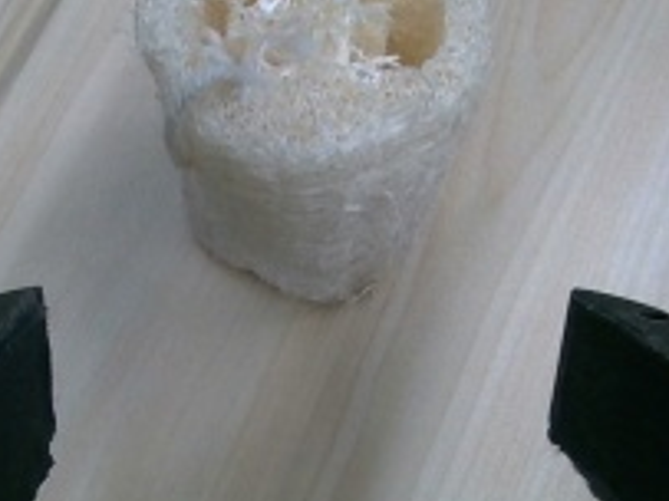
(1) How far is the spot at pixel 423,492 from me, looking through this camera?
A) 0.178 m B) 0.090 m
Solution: A
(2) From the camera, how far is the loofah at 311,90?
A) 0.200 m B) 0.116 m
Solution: B
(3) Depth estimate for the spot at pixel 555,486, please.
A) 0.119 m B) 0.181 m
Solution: B
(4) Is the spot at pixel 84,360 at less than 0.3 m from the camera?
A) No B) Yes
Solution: B
